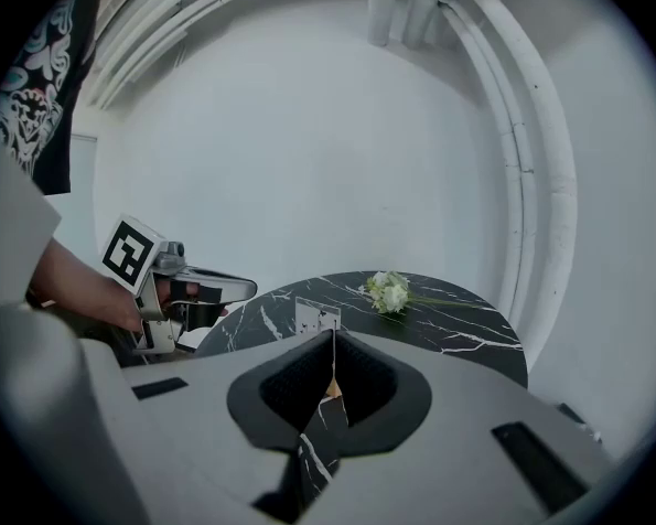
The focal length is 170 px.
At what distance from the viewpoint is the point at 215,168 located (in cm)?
74.3

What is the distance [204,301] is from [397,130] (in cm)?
89.8

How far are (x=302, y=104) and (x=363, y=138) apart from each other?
0.359 meters

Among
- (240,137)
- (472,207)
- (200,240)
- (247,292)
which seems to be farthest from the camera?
(200,240)

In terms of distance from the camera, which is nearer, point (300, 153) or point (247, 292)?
point (247, 292)

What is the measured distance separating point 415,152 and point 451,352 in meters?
0.775

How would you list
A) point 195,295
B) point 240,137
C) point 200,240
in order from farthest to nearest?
point 200,240 → point 240,137 → point 195,295

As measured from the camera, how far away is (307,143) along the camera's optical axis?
67.0 cm

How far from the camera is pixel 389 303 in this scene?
38.7cm

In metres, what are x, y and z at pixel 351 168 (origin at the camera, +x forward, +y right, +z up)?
(0.675, 0.101, 0.422)

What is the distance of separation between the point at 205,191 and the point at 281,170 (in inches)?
18.80

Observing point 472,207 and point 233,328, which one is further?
point 472,207

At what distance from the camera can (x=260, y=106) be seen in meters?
0.636

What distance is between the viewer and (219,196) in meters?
0.775

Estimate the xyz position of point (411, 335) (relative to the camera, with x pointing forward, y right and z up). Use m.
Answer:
(0.321, 0.178, -0.160)

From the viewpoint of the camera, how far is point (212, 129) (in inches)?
27.25

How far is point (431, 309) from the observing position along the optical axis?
392 millimetres

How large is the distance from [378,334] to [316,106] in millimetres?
963

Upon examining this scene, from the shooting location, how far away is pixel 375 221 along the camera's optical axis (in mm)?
716

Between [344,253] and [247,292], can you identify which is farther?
[344,253]

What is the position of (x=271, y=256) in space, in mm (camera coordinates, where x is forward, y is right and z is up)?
(813, -281, 29)

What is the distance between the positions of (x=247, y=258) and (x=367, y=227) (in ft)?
2.051

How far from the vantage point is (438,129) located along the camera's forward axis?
553 mm
